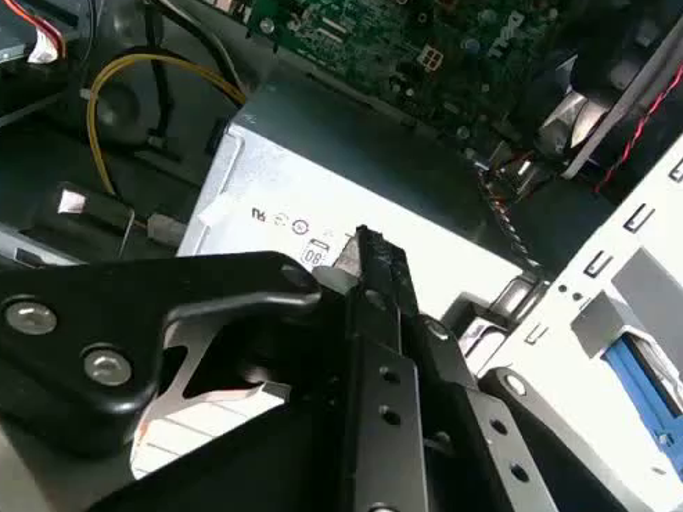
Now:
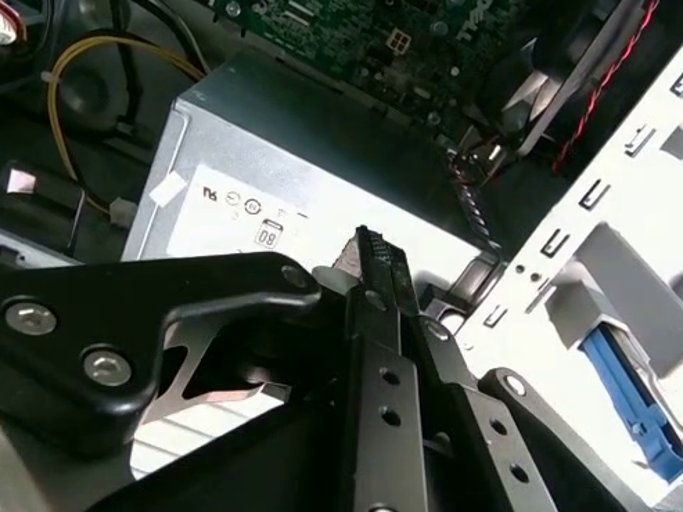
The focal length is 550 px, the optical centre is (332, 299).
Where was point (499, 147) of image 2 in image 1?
[529, 162]
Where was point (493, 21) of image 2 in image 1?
[524, 38]
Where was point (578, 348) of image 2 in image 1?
[601, 357]
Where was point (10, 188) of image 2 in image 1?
[61, 209]
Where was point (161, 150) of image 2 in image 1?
[212, 173]
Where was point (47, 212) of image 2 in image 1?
[95, 230]
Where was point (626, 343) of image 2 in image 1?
[650, 354]
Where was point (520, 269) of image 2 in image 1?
[562, 288]
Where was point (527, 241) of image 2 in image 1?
[570, 262]
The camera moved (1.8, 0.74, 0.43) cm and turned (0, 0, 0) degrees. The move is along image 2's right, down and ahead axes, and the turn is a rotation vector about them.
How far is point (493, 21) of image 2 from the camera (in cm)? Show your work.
In image 1: (524, 38)
Lens distortion: small
Corrected for the turn = (524, 38) rotated by (0, 0, 0) degrees = (524, 38)
Disparity in x = 524 - 493 = 31 px
Pixels from centre = 524 - 332 = 192 px
Depth = (focal length × move right - pixels from centre × move ahead) / disparity = (550 × 1.8 - 192 × 0.43) / 31 = (990 - 82.56) / 31 = 907.44 / 31 = 29.3 cm
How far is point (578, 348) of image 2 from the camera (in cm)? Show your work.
In image 1: (601, 357)
Lens distortion: small
Corrected for the turn = (601, 357) rotated by (0, 0, 0) degrees = (601, 357)
Disparity in x = 601 - 578 = 23 px
Pixels from centre = 601 - 332 = 269 px
Depth = (focal length × move right - pixels from centre × move ahead) / disparity = (550 × 1.8 - 269 × 0.43) / 23 = (990 - 115.67) / 23 = 874.33 / 23 = 38.0 cm
